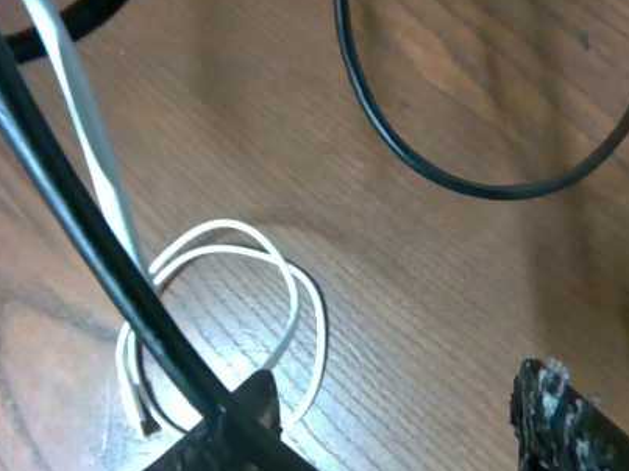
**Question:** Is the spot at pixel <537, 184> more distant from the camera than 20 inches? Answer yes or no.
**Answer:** No

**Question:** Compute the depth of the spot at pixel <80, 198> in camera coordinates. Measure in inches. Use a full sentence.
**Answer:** The spot at pixel <80, 198> has a depth from the camera of 2.7 inches.

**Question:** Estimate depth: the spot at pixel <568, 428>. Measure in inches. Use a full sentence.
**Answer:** In this image, the depth of the spot at pixel <568, 428> is roughly 2.5 inches.

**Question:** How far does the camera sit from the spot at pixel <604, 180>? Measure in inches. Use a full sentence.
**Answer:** In camera coordinates, the spot at pixel <604, 180> has a depth of 8.0 inches.

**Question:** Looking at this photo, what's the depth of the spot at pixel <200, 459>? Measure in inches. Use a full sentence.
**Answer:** The distance between the lens and the spot at pixel <200, 459> is 2.6 inches.

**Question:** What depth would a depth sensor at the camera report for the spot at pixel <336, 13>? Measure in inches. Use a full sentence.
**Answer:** Relative to the camera, the spot at pixel <336, 13> sits at a depth of 10.0 inches.

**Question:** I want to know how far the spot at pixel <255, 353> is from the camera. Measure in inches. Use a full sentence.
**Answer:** In this image, the depth of the spot at pixel <255, 353> is roughly 9.2 inches.

